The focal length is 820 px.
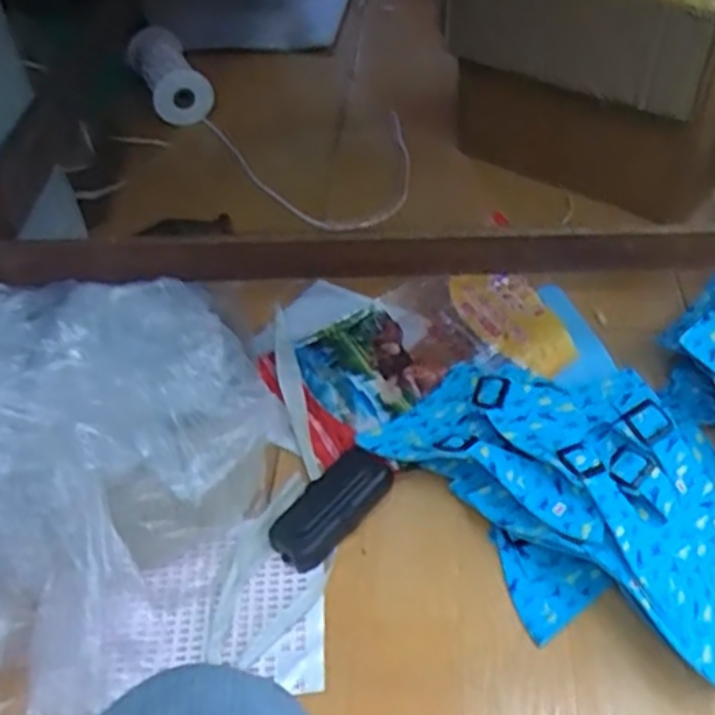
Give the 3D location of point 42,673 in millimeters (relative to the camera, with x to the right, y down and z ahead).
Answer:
(-216, 217, 588)

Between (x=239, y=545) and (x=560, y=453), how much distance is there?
26.7 centimetres

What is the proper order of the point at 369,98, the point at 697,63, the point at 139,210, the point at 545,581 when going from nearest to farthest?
the point at 545,581, the point at 697,63, the point at 139,210, the point at 369,98

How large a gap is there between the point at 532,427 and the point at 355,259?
19.9cm

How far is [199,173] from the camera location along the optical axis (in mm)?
1016

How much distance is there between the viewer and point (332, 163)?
1135 mm

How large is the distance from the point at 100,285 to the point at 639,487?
1.511ft

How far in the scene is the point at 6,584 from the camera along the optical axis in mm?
576

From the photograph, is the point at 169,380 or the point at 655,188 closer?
the point at 169,380

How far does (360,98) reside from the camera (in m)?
1.282

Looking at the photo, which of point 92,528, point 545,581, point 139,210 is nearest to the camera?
point 92,528

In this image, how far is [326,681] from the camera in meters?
0.604

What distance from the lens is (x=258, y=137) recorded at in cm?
129.7

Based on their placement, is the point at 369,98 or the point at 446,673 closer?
the point at 446,673

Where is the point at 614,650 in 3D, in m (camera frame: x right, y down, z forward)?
(0.189, 0.215, 0.609)

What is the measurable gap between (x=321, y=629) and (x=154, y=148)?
735 mm

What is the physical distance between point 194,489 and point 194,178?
50.6cm

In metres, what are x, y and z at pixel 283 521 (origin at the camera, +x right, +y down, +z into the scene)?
(-0.060, 0.134, 0.684)

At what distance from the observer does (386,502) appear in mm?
700

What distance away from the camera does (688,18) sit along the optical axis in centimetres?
75.3

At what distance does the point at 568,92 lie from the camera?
34.68 inches

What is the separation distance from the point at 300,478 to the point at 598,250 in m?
0.320

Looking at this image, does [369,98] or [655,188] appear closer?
[655,188]
